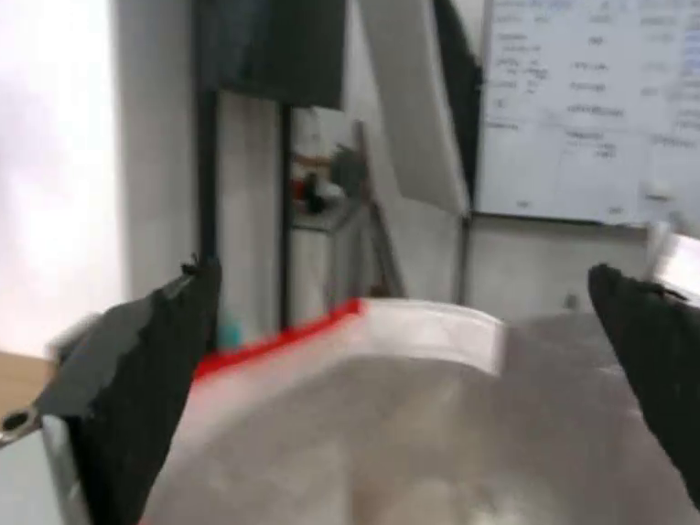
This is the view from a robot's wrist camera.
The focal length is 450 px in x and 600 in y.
How far into the scene is the spot at column 689, row 162, counting from the camera?
[a] 649 centimetres
[b] 232 centimetres
[c] 327 centimetres
[d] 461 centimetres
b
The spot at column 104, row 214 nearer to the lens than the spot at column 232, row 260?
[a] No
[b] Yes
b
Camera-to-spot at column 481, row 173 range?
[a] 257 centimetres
[b] 989 centimetres
[c] 504 centimetres
a
Where along the depth axis is the spot at column 694, row 194, counting from the camera?
[a] 235 centimetres
[b] 424 centimetres
a
how far apart the spot at column 694, row 194 and the spot at column 149, row 141
[a] 447 centimetres
[b] 272 centimetres
[c] 735 centimetres
[d] 166 centimetres
b
